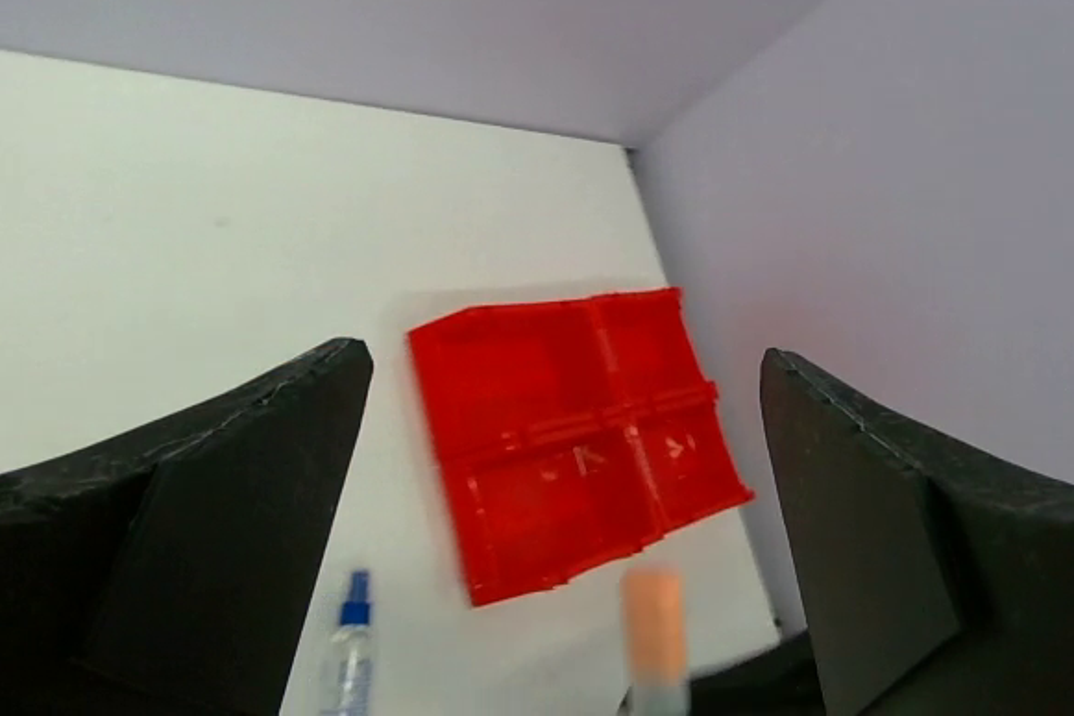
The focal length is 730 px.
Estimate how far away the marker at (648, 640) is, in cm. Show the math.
Actual size ≈ 2.6 cm
Edge pixels: (625, 642), (686, 639)
Size in pixels = √((686 − 625)² + (642 − 639)²) = 61 px
Depth = focal length × actual size / size in pixels = 730 × 2.6 / 61 = 31.1 cm
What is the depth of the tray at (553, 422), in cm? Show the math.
Actual size ≈ 24.2 cm
Edge pixels: (548, 303), (613, 561)
Size in pixels = √((613 − 548)² + (561 − 303)²) = 266 px
Depth = focal length × actual size / size in pixels = 730 × 24.2 / 266 = 66.4 cm
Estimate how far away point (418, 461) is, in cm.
63.8
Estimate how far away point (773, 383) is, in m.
0.14
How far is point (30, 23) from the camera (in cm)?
55.9
